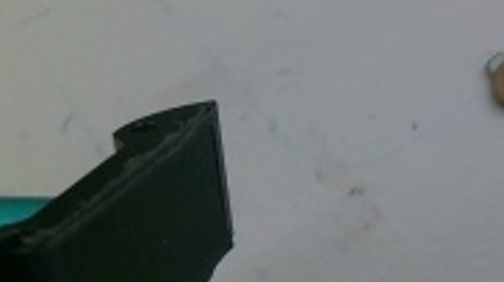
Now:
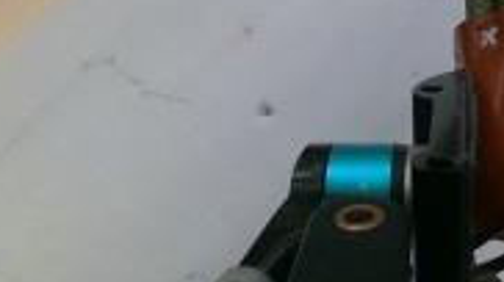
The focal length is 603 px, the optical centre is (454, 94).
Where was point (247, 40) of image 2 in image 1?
out of view
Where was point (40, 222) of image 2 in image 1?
out of view
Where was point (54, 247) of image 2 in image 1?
out of view
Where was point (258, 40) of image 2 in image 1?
out of view
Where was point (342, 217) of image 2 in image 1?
on the gripper
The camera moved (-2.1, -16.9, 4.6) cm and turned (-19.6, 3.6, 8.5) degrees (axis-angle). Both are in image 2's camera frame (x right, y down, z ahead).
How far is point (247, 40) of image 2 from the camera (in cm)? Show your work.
In image 1: out of view, so can't triangulate
Estimated depth ≈ 22.1 cm
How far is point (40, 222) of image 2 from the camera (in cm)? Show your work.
In image 1: out of view, so can't triangulate
Estimated depth ≈ 19.8 cm
